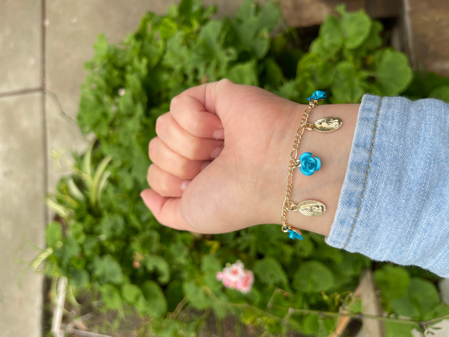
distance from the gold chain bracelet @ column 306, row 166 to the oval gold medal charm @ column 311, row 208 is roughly 0.7in
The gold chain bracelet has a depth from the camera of 6.3in.
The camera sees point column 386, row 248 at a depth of 6.1in.
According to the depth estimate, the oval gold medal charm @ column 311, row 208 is 6.5in from the camera.
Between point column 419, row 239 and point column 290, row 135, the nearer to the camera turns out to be point column 419, row 239.
